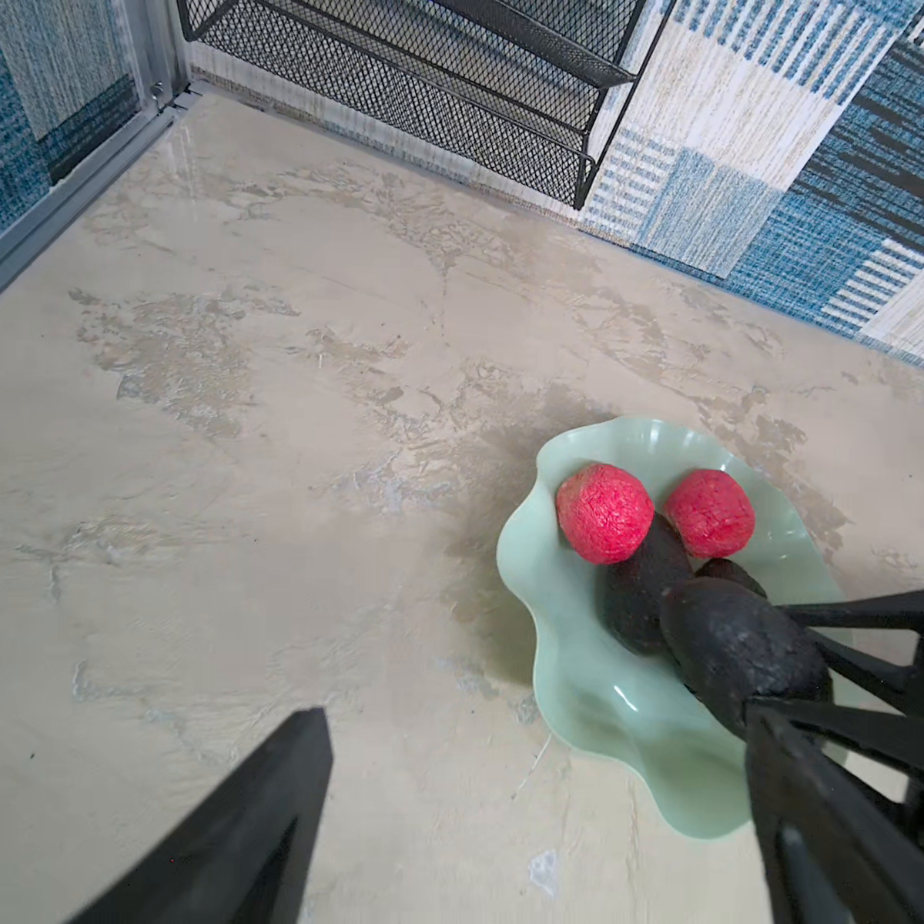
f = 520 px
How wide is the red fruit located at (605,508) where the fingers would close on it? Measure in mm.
54 mm.
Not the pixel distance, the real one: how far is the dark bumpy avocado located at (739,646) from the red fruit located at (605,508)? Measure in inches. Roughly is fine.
4 in.
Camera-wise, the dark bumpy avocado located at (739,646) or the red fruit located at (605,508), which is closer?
The dark bumpy avocado.
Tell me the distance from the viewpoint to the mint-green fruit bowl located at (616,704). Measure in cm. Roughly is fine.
31 cm.
